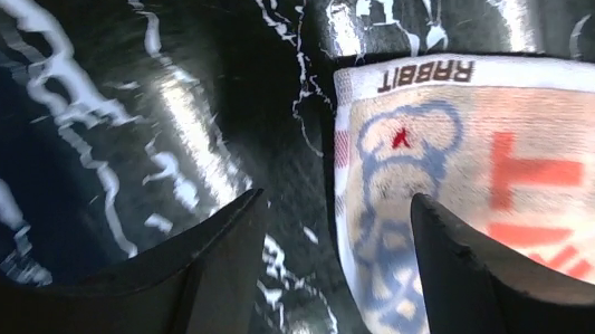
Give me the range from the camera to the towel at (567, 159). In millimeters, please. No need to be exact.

190

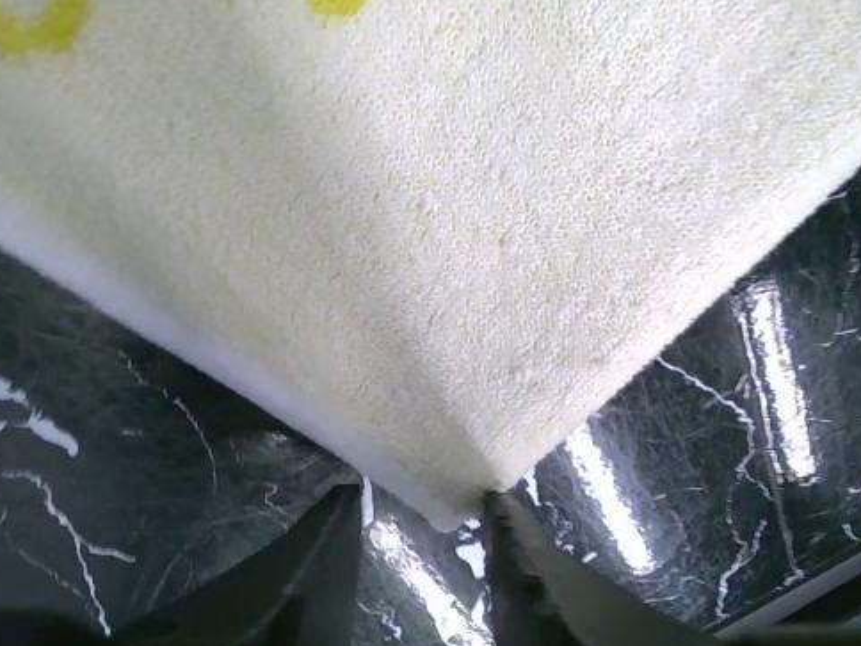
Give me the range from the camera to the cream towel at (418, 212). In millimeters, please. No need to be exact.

113

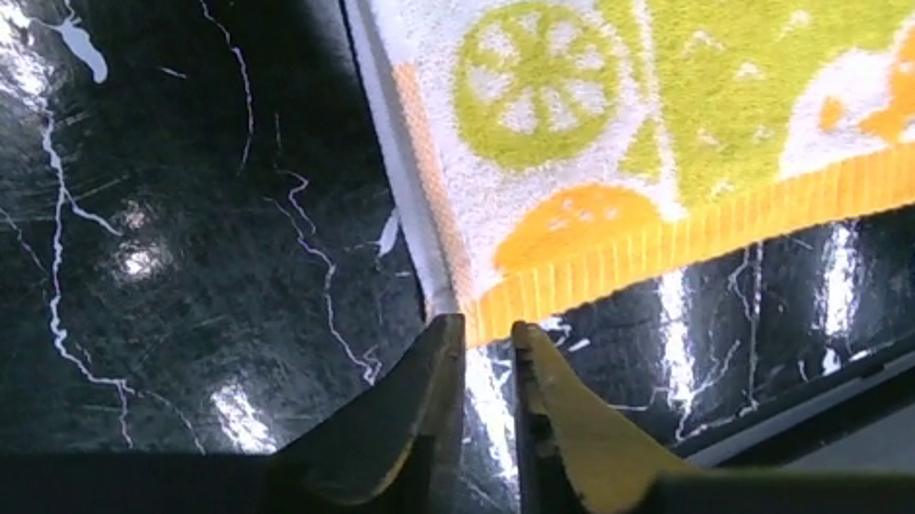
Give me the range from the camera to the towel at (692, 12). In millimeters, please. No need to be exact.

161

